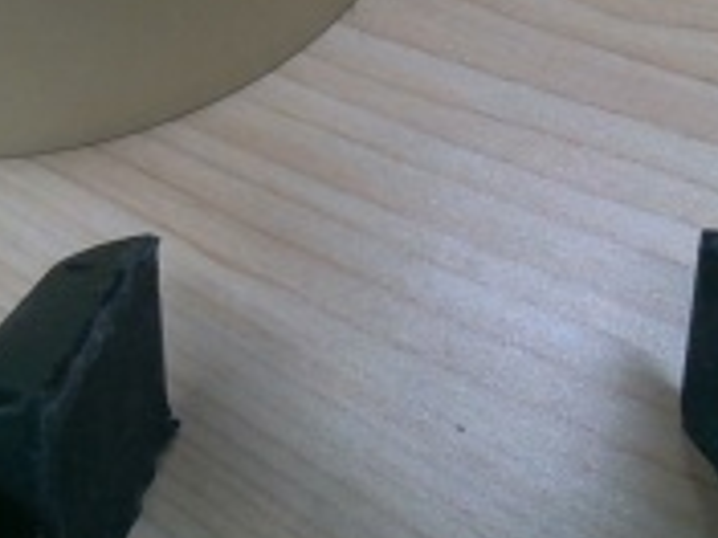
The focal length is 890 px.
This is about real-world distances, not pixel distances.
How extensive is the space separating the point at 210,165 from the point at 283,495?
0.047 metres

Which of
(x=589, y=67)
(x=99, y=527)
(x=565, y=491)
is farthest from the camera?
(x=589, y=67)

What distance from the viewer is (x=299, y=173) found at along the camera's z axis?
123 mm

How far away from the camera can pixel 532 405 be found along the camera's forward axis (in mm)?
108

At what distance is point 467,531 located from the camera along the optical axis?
0.101 metres

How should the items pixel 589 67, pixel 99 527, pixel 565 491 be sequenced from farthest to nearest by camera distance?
pixel 589 67, pixel 565 491, pixel 99 527

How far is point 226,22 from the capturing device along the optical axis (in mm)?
118

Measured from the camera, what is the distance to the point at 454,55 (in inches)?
5.26

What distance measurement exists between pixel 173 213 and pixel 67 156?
0.74 inches

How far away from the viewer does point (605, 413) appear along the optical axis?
108mm

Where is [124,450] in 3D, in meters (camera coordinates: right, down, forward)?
(-0.020, 0.016, 0.077)

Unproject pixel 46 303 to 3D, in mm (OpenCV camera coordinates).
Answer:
(-26, 3, 75)

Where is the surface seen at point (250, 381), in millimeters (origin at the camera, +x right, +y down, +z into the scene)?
(-13, 14, 109)

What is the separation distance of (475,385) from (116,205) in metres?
0.054

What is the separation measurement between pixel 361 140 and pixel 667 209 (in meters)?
0.043

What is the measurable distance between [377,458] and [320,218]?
3.4 centimetres

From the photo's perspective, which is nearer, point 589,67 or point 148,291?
point 148,291

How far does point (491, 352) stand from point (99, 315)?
0.177ft

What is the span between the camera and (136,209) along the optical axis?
0.395 ft

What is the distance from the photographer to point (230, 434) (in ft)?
0.347

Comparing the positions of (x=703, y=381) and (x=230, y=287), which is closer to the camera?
(x=703, y=381)

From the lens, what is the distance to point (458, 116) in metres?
0.128

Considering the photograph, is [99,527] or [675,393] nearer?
[99,527]
